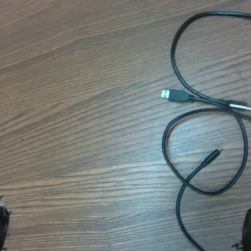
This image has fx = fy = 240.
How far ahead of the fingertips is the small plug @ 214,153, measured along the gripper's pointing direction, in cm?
21.3

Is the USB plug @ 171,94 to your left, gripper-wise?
No

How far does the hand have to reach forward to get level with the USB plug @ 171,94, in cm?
26.4

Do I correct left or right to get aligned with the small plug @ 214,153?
right

